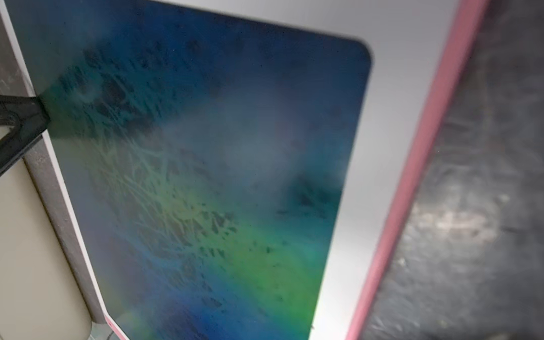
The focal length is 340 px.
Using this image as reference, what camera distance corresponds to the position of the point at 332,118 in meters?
0.070

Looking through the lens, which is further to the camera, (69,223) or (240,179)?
(69,223)

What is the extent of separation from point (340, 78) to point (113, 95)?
0.282 ft

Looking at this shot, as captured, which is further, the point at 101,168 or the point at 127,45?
the point at 101,168

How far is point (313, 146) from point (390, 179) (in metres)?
0.016

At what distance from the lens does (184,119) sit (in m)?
0.096

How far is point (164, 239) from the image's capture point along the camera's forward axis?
13.6 centimetres

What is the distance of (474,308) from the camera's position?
6.9 cm

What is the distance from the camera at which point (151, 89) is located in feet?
0.328

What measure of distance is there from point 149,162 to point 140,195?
22 millimetres

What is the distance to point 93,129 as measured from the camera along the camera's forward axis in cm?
13.9

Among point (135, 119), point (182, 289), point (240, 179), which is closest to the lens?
point (240, 179)

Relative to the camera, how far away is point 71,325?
0.309m

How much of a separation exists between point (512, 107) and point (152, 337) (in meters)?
0.218

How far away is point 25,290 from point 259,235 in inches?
10.77

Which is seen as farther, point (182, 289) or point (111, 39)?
point (182, 289)

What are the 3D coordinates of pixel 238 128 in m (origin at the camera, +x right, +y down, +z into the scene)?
(-0.009, -0.010, 0.085)

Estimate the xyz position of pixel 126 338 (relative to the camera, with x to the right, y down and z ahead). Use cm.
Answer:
(-11.9, 12.8, 25.4)

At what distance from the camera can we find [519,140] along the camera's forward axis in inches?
2.17

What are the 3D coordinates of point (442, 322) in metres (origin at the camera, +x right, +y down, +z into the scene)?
(0.034, 0.029, 0.075)

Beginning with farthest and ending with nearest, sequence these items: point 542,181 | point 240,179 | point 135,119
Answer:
point 135,119, point 240,179, point 542,181

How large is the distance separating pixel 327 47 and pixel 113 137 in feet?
0.323

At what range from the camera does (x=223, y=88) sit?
83 mm
